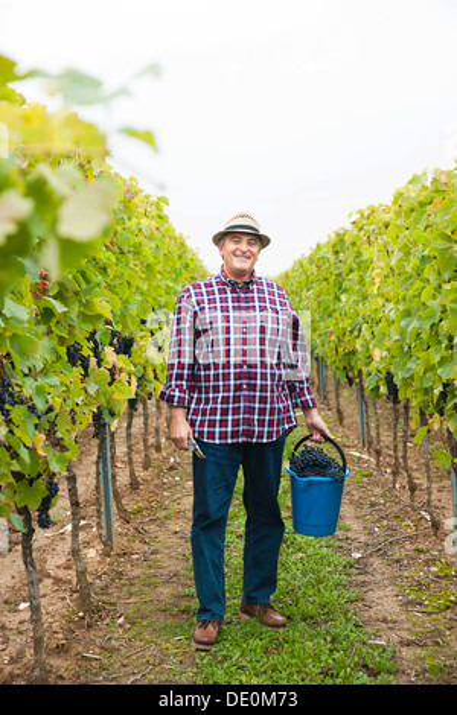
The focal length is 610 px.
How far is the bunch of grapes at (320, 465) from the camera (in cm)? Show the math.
Opposite edges: (289, 464), (344, 469)
Physical span ≈ 28.7 cm
Span in the image = √((344 - 289)² + (469 - 464)²) = 55 px
Distance = focal length · physical span / span in the image = 610 · 28.7 / 55 = 318.3 cm
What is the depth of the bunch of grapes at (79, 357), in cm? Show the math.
Opposite edges: (68, 345), (87, 376)
Physical span ≈ 18.6 cm
Span in the image = √((87 - 68)² + (376 - 345)²) = 36 px
Distance = focal length · physical span / span in the image = 610 · 18.6 / 36 = 315.2 cm
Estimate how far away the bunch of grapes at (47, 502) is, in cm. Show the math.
Opposite edges: (53, 475), (42, 529)
Physical span ≈ 23.4 cm
Span in the image = √((53 - 42)² + (529 - 475)²) = 55 px
Distance = focal length · physical span / span in the image = 610 · 23.4 / 55 = 259.5 cm
